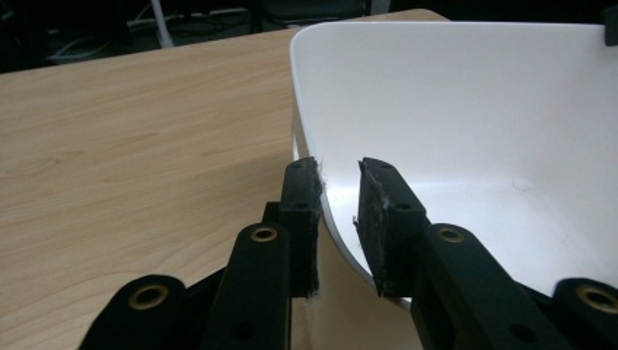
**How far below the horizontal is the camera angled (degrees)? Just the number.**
46

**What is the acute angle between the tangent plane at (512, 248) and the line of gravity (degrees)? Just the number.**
88

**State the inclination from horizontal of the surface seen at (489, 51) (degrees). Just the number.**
87

